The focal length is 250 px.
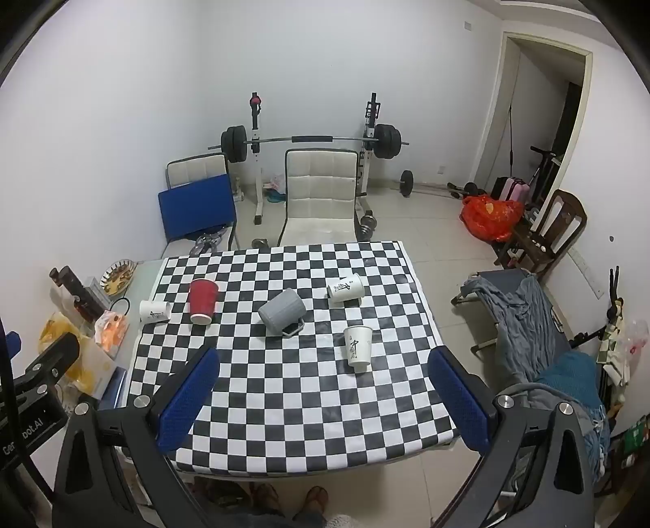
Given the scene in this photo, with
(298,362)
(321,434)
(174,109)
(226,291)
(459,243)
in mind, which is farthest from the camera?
(459,243)

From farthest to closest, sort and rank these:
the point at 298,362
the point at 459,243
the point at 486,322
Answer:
the point at 459,243 > the point at 486,322 > the point at 298,362

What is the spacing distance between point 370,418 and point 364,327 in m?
0.222

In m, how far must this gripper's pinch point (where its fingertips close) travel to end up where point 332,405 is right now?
0.482

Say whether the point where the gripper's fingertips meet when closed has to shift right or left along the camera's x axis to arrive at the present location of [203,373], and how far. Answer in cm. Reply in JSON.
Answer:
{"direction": "left", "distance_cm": 5.5}

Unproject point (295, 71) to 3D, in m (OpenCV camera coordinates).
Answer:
(-0.241, -1.780, 1.636)

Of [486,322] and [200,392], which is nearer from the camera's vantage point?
[200,392]

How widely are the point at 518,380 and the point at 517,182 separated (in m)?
2.273

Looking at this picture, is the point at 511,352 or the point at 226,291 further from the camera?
the point at 511,352

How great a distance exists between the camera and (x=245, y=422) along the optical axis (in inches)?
19.25

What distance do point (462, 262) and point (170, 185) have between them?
230.1 cm

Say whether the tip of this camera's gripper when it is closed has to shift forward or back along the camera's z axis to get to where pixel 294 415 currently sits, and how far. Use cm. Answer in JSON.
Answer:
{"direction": "forward", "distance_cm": 38.1}

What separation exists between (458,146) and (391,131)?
1184 millimetres

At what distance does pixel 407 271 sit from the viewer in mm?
824

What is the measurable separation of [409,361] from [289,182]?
113.8cm

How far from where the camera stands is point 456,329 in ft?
4.908

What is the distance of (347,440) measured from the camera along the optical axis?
18.65 inches

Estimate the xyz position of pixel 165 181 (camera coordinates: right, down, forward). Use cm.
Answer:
(-98.8, -59.1, 126.1)

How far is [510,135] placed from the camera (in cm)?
213.3

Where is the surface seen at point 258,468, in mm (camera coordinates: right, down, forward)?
(-142, 421, 416)

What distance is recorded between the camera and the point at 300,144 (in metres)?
2.122

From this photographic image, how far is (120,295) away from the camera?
0.696m

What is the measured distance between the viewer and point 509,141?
7.233 feet

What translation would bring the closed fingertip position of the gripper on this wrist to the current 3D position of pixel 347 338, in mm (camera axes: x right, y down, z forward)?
(58, 115, 469)

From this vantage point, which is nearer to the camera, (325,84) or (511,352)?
(511,352)

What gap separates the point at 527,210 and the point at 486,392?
11.178 ft

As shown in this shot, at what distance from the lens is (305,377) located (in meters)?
0.575
